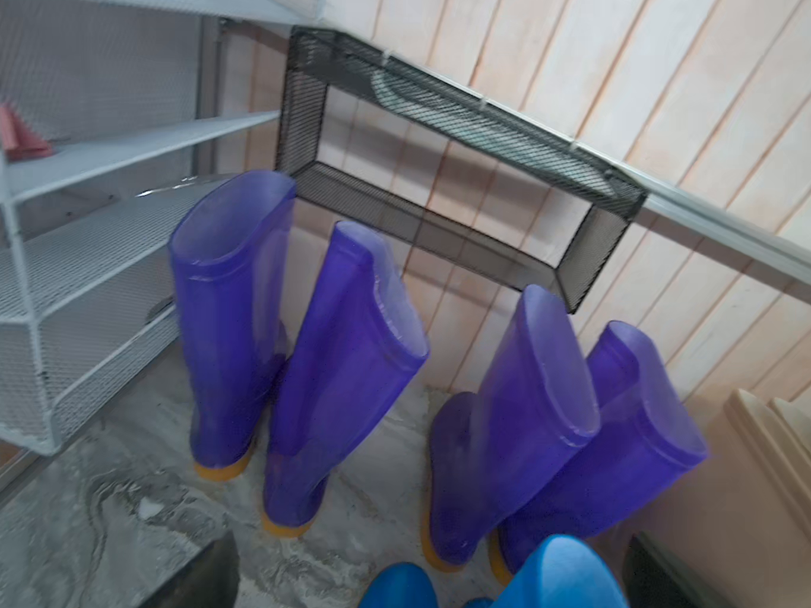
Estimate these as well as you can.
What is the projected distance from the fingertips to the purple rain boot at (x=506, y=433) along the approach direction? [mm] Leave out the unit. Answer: 181
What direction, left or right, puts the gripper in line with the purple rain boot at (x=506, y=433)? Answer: right
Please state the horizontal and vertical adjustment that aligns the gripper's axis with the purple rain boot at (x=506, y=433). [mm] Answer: right: 59, down: 126
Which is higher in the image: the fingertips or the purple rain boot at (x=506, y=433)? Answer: the purple rain boot at (x=506, y=433)
